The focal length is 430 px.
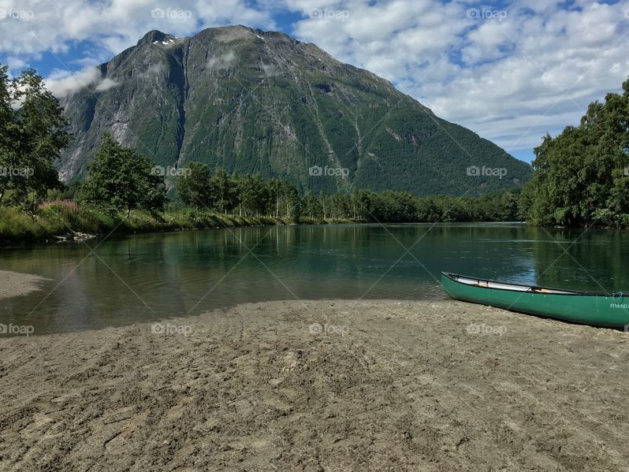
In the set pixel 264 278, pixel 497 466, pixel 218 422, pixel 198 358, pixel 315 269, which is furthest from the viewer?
pixel 315 269

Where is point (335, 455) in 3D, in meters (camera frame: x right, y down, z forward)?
(0.33, 3.41, 6.79)

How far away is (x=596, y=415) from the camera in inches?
326

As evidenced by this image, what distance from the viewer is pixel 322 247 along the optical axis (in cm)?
5444

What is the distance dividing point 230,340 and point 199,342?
37.4 inches

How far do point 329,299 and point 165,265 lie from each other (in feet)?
56.1

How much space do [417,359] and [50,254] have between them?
121ft

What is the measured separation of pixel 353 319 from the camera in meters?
16.8

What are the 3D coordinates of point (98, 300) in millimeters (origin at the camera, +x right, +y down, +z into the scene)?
(-9943, 2976, 19814)

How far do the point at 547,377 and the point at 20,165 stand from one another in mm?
48616

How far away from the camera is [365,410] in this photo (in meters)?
8.39

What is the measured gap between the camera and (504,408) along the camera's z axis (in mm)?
8572

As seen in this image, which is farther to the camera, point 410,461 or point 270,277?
point 270,277

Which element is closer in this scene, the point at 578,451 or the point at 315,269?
the point at 578,451

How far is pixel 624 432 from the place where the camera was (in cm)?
763

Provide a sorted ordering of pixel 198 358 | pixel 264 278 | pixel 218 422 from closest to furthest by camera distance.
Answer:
pixel 218 422 < pixel 198 358 < pixel 264 278

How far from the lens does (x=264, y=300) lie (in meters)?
20.9

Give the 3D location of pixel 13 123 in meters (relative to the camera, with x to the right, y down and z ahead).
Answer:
(-30.35, -11.35, 42.55)

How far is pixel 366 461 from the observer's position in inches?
261

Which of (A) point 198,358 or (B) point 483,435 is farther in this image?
(A) point 198,358

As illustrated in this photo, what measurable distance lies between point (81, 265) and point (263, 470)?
1184 inches

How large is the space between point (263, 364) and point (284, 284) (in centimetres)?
1511

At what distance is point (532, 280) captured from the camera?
27889mm
